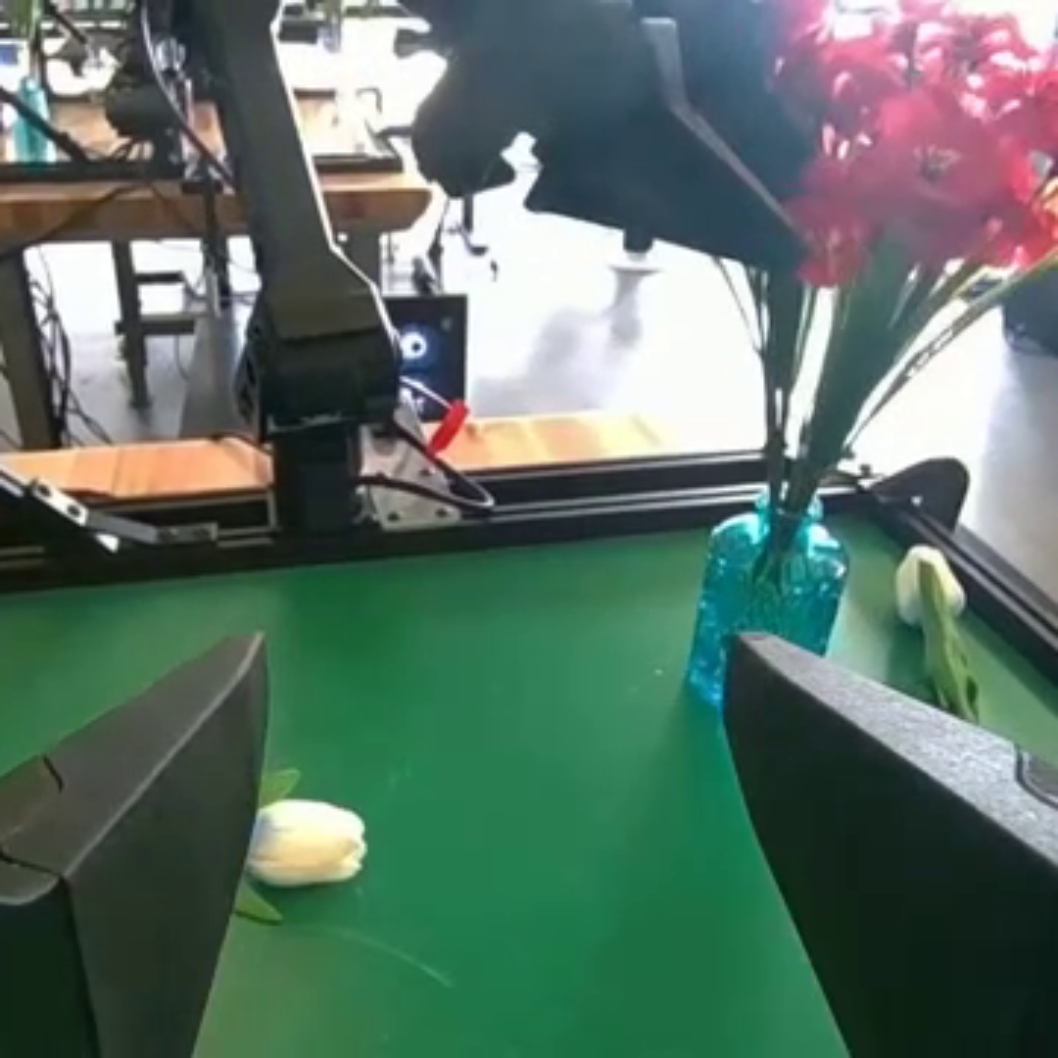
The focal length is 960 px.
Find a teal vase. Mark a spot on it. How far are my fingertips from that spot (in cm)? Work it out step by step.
Where the fingertips would meet: pixel (522, 682), depth: about 10.9 cm
Teal vase: pixel (771, 598), depth: about 44.7 cm
Forward = object depth - fingertip depth = 44.7 - 10.9 = 33.8 cm
Right of the fingertips: about 15.0 cm
Down from the fingertips: about 1.8 cm
Distance = sqrt(forward^2 + right^2 + down^2) = sqrt(33.8^2 + 15.0^2 + 1.8^2) = 37.0 cm
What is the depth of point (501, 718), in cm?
47.4
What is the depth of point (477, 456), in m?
0.715
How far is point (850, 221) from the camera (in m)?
0.311
